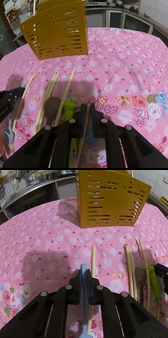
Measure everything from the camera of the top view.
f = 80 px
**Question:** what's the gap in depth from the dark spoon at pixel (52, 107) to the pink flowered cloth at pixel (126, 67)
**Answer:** 0.023m.

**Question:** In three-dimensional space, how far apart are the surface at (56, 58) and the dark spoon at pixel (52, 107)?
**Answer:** 0.128m.

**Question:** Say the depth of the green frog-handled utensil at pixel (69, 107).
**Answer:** 0.117m.

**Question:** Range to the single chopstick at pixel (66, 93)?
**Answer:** 0.140m.

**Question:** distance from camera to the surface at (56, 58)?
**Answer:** 0.194m.

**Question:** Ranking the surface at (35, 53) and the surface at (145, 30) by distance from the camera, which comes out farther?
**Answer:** The surface at (145, 30).

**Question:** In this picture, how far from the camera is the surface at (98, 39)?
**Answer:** 0.214m.

